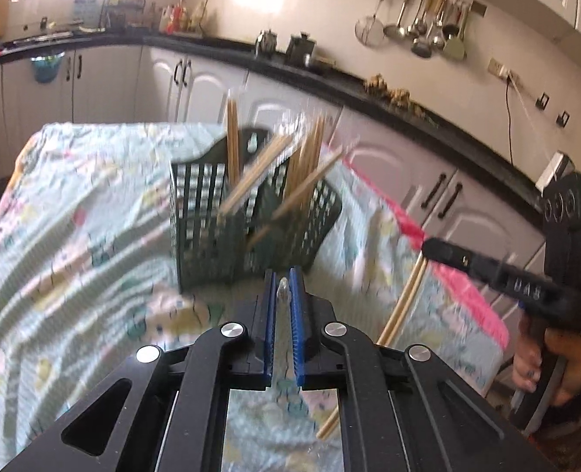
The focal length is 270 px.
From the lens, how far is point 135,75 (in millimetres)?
1142

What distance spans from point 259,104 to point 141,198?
689mm

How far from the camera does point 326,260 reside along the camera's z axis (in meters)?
0.385

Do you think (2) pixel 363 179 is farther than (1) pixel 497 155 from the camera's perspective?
No

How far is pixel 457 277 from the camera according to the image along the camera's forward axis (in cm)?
46.5

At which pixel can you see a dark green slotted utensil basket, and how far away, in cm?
(236, 217), 23.7 cm

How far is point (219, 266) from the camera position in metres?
0.278

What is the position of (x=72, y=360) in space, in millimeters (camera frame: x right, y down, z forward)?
(-195, 119, 164)

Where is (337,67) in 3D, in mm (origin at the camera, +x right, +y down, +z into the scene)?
(252, -849, 1164)

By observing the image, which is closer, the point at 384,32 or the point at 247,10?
the point at 384,32

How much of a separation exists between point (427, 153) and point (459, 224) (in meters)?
0.235

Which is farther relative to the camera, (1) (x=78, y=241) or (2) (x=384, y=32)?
(2) (x=384, y=32)

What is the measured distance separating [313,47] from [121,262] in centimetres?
132.6

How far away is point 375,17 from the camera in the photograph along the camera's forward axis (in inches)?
36.18

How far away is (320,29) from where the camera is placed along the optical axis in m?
1.096

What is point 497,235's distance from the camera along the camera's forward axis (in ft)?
2.112

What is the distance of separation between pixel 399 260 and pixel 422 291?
0.238 ft

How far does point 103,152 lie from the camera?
40.5cm

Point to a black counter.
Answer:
(350, 86)
